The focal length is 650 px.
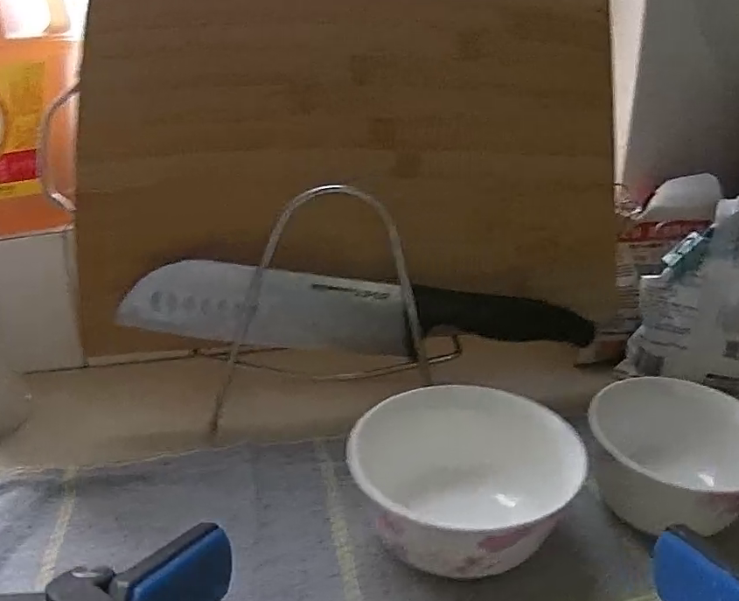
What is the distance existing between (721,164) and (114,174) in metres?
0.489

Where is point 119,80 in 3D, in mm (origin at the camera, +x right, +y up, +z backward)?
(-153, 135, -359)

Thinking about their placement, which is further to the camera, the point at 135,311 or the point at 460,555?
the point at 135,311

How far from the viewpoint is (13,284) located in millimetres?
430

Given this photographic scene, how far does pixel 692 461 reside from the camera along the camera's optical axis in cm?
34.4

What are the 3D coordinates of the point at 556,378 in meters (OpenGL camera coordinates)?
(0.137, -0.056, -0.463)

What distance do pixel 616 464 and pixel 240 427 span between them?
22.6cm

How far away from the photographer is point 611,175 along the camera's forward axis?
426mm

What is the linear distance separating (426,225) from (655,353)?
0.657 feet

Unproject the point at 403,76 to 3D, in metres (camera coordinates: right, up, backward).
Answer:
(0.019, 0.141, -0.393)

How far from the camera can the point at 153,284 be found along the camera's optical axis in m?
0.365

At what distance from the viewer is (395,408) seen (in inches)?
12.84

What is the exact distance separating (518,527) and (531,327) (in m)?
0.175

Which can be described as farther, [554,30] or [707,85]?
[707,85]

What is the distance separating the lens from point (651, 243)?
0.485m

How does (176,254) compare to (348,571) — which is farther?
(176,254)

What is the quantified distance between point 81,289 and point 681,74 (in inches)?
18.97

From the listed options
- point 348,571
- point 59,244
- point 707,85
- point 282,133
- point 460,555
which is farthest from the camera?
point 707,85

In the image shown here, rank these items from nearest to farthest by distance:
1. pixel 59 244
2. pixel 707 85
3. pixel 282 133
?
1. pixel 282 133
2. pixel 59 244
3. pixel 707 85

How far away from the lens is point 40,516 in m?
0.311

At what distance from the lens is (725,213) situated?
41.6 cm

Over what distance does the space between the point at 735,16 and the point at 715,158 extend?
13.5 cm

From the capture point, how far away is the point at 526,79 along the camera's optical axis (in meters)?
0.409
